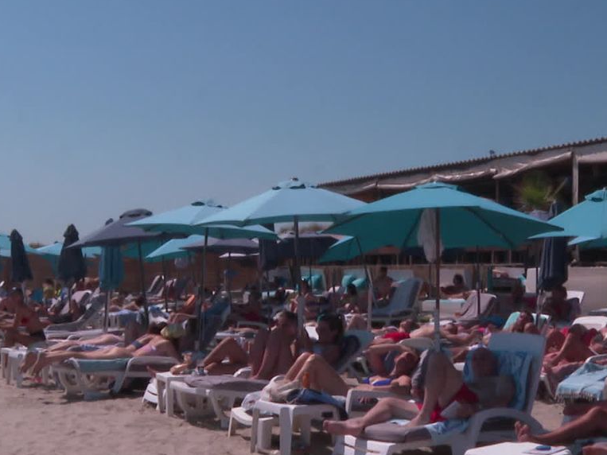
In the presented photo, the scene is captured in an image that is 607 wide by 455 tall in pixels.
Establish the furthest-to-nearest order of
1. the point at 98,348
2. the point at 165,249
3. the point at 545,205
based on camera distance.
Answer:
the point at 545,205
the point at 165,249
the point at 98,348

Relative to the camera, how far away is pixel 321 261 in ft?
45.1

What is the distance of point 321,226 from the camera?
886 inches

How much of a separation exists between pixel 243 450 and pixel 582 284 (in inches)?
437

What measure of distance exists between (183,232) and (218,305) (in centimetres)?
92

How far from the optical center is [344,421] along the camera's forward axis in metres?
6.02

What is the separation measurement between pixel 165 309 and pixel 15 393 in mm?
5932

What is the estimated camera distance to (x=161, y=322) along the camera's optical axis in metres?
10.3

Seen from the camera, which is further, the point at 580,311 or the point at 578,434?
the point at 580,311

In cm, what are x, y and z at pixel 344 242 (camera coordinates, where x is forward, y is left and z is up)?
(1210, -52, -19)

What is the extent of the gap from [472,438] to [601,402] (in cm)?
84

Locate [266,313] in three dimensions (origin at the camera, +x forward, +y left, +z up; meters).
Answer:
(13.06, 0.51, -1.19)

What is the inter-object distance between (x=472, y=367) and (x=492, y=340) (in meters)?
0.32

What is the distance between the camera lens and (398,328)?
1232 centimetres

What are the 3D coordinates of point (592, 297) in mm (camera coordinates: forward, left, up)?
(15904, -4927, -1190)

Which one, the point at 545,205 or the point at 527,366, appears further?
the point at 545,205

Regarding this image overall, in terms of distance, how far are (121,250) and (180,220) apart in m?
4.18

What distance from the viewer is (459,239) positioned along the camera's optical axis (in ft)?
27.7

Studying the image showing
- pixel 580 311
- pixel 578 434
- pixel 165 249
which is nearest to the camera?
pixel 578 434

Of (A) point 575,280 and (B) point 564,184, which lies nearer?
(A) point 575,280

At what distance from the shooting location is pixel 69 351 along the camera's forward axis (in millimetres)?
9723

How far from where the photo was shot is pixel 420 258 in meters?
24.0

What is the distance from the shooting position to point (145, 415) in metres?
8.07
